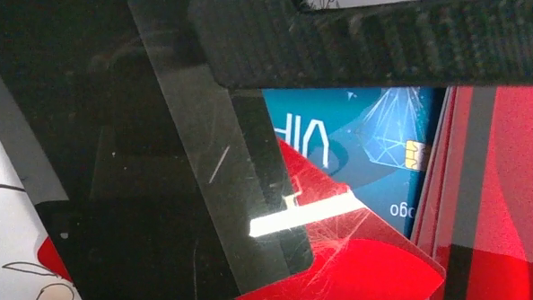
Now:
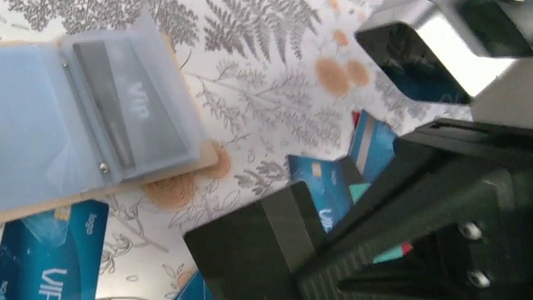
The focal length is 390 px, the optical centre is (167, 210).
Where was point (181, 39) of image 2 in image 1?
out of view
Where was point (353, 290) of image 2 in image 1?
moved
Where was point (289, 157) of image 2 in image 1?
out of view
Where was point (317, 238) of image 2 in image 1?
moved
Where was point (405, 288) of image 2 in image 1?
moved
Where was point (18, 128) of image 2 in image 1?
out of view
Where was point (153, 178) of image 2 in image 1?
out of view
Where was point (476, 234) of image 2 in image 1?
out of view
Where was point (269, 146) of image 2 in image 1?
out of view
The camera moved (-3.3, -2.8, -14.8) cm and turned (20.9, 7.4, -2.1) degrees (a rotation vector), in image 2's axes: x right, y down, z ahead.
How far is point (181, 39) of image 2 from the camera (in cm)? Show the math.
In image 1: out of view, so can't triangulate
Depth by eye ~ 29.5 cm
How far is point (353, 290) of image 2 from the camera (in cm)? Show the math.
In image 1: it moved, so can't triangulate
Depth by eye ~ 15.9 cm
